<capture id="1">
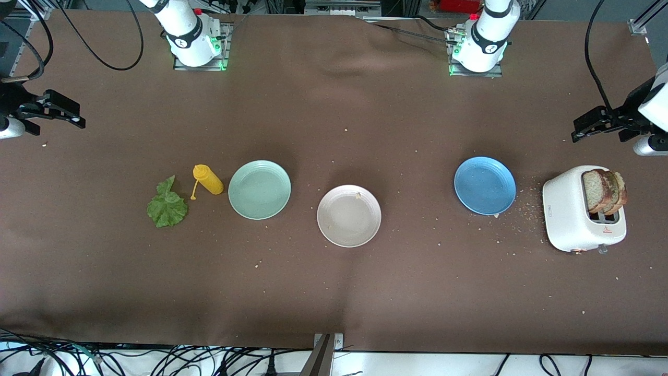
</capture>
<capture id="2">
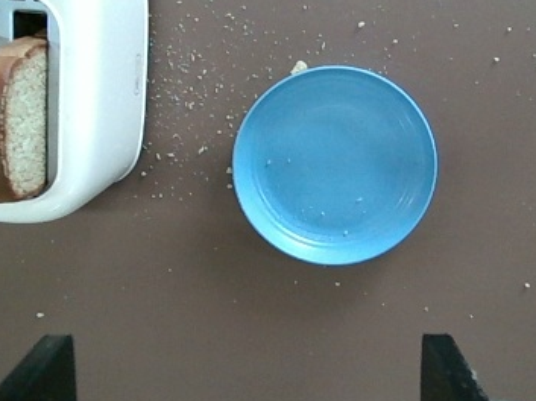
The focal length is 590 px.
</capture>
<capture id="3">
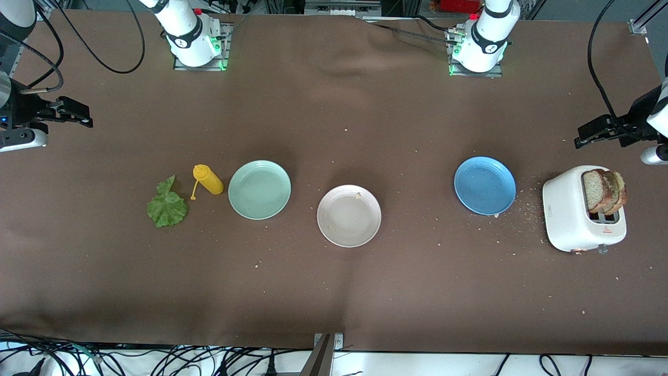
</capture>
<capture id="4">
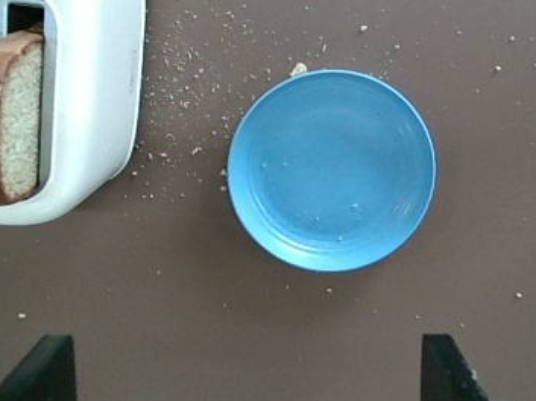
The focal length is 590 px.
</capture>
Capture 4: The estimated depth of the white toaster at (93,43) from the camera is 41 centimetres.
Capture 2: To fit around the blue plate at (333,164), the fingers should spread 20 centimetres.
